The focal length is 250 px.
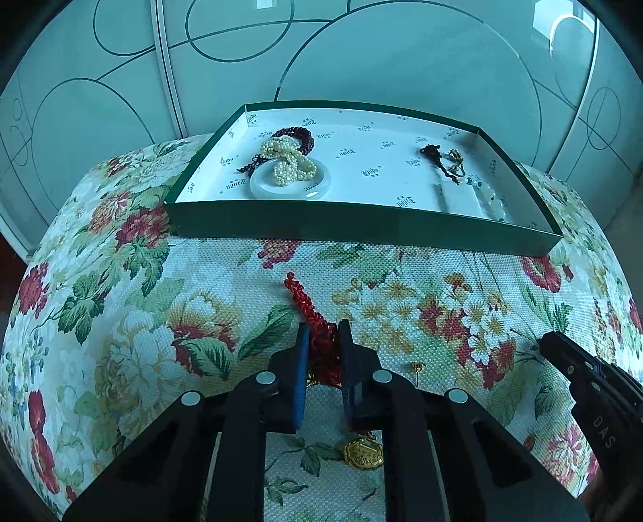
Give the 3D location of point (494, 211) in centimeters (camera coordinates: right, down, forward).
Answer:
(16.7, -5.7, 19.5)

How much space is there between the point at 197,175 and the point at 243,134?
0.405ft

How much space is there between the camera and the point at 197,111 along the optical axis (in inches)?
11.29

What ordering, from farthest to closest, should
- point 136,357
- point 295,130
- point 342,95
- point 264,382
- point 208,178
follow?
point 342,95, point 295,130, point 208,178, point 136,357, point 264,382

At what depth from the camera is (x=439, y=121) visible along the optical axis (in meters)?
0.265

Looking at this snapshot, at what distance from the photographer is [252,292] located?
0.479ft

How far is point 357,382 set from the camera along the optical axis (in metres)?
0.075

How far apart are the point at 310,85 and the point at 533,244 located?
0.329 meters

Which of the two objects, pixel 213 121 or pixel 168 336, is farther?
pixel 213 121

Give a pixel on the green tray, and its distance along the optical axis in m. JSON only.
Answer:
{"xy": [362, 225], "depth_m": 0.155}

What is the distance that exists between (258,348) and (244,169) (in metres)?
0.170

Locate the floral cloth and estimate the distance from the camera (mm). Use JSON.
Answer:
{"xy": [121, 305], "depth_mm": 134}

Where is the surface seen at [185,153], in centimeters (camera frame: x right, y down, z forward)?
(-17.7, -14.7, 25.3)

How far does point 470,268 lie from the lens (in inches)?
6.38

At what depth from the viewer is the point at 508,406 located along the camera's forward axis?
10.3 cm

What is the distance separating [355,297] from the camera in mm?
147

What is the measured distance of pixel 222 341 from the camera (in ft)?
0.418

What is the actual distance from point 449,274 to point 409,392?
11.7 centimetres

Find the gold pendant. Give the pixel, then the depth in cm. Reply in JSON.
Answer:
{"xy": [364, 454], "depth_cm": 9.2}

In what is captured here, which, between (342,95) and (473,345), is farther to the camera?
(342,95)
